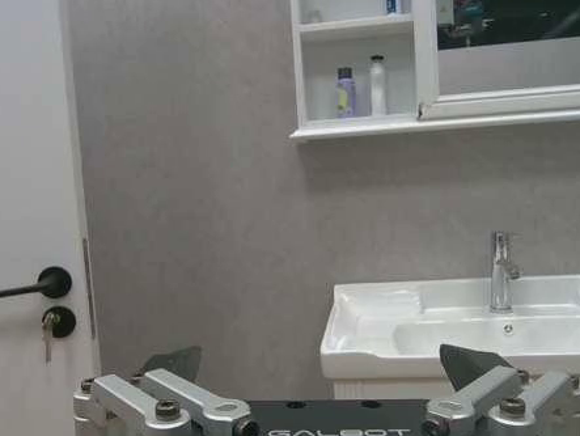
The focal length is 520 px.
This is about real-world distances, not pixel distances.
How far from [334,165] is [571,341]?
0.679m

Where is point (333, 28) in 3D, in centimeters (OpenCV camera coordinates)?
(10.0, -44.0, 120.7)

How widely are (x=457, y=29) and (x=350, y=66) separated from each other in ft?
0.865

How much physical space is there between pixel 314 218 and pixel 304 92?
315 mm

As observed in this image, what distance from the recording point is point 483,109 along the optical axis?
3.764ft

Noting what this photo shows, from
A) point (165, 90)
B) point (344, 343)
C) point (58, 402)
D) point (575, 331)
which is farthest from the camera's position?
point (165, 90)

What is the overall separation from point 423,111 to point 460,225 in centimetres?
30.7

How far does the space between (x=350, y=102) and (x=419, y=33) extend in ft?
0.702

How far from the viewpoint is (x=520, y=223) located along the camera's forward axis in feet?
4.120

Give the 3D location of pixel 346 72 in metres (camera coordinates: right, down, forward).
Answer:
(0.133, -0.343, 1.228)

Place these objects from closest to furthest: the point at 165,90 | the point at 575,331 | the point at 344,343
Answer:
the point at 344,343 → the point at 575,331 → the point at 165,90

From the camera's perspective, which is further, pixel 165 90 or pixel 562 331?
pixel 165 90

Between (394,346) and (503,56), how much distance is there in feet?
2.285

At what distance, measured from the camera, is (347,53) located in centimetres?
129.2

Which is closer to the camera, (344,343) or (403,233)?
(344,343)

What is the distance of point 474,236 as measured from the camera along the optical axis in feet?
4.177

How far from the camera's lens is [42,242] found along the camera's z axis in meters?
0.809

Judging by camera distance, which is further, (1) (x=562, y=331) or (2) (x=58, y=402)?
(1) (x=562, y=331)

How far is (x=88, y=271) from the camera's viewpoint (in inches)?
32.18

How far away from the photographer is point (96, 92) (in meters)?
1.399

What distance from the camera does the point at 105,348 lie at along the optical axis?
1.432 metres

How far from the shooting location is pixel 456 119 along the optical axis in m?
1.154

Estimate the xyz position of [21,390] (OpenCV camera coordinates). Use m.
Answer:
(-0.434, 0.280, 0.822)
